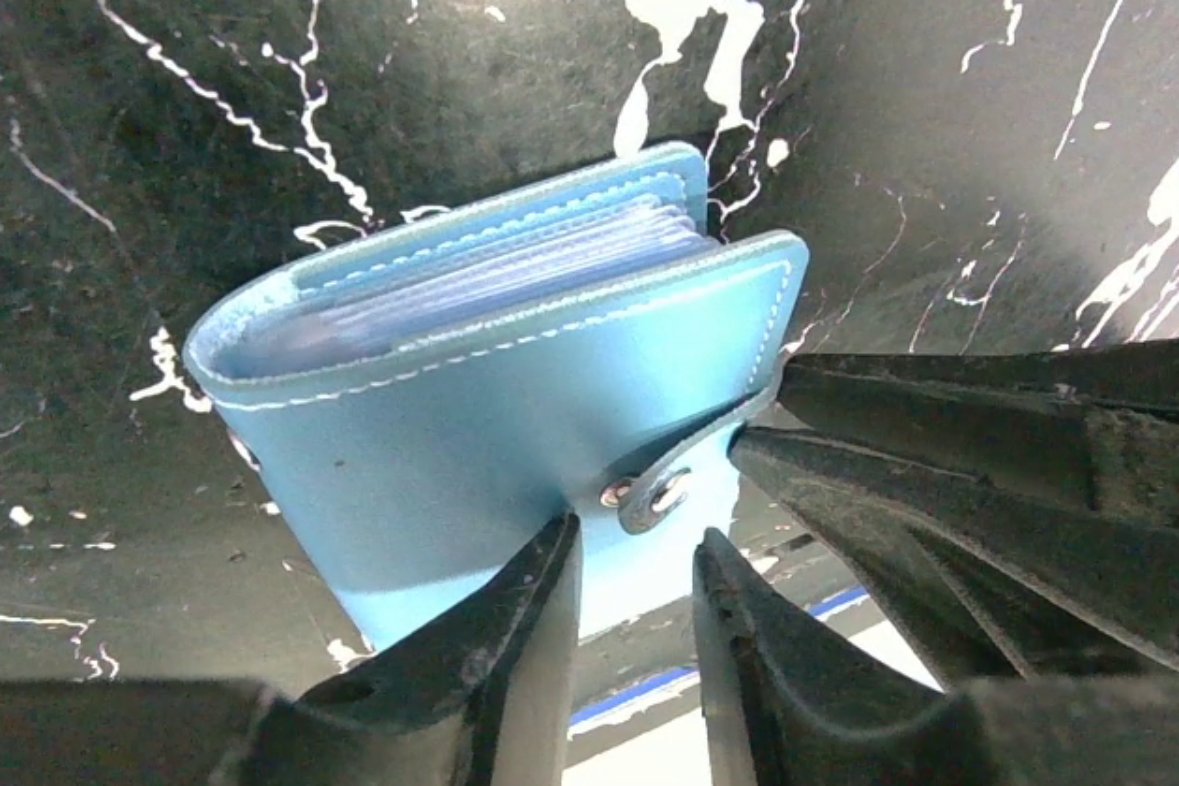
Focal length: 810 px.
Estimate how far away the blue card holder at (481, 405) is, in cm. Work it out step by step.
Physical size ≈ 7.8 cm
Opposite edges: (275, 501), (781, 339)
Size in the image = √((781 - 275)² + (501 - 339)²) = 531 px
Depth = focal length × physical size / size in the image = 810 × 7.8 / 531 = 11.9 cm
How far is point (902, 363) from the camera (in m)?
0.135
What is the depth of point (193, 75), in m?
0.079
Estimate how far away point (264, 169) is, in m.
0.090
